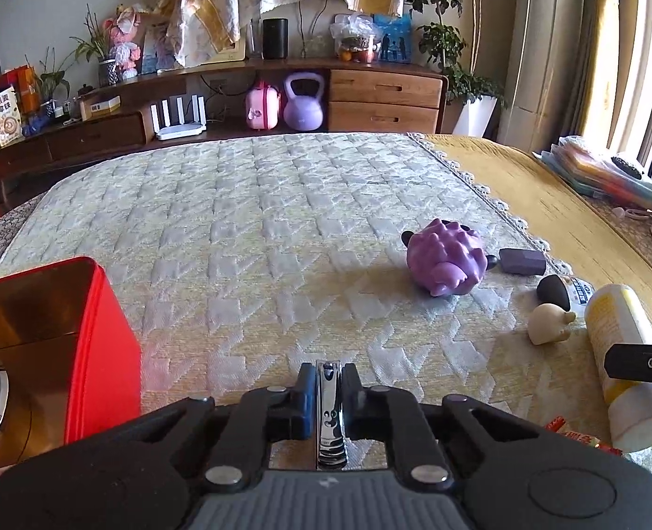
* **the spot at pixel column 146, row 127 vs the spot at pixel column 243, row 360 depth delta:** 3.9 ft.
* **the spot at pixel column 289, row 283 → the spot at pixel column 113, row 136 length:** 5.2 ft.
* **the spot at pixel column 235, row 112 camera range:** 5.4 ft.
* **sensor-to-spot at pixel column 289, row 283 distance:** 0.8 ft.
* **less depth (the spot at pixel column 544, row 222 vs the spot at pixel column 155, row 27):** The spot at pixel column 544, row 222.
